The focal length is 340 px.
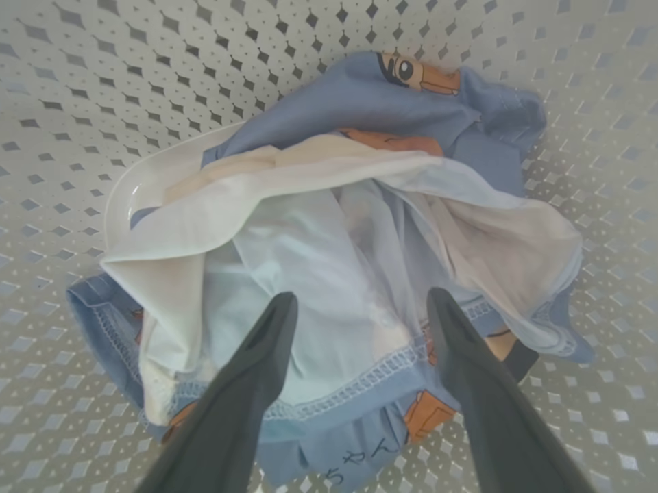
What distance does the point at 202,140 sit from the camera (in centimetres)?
18.6

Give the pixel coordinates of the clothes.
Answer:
(345, 205)

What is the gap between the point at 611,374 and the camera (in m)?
0.120

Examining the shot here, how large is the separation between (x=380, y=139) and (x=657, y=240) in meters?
0.113

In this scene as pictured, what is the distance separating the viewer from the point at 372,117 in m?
0.148

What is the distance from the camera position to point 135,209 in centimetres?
19.8

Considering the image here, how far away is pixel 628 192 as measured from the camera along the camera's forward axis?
108 millimetres

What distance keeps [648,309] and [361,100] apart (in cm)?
14.0

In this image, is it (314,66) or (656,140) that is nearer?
(656,140)

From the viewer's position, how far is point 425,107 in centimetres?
14.5

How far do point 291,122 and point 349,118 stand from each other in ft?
0.085

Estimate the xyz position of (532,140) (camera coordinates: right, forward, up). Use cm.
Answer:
(9.2, 14.2, 4.8)

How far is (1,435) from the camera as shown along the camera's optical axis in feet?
0.470

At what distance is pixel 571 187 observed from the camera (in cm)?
13.2

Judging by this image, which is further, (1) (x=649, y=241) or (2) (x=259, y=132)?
(2) (x=259, y=132)

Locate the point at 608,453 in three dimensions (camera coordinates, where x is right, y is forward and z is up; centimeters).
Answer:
(10.0, 10.8, -7.5)

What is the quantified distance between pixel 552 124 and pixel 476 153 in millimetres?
34

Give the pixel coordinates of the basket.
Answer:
(36, 103)
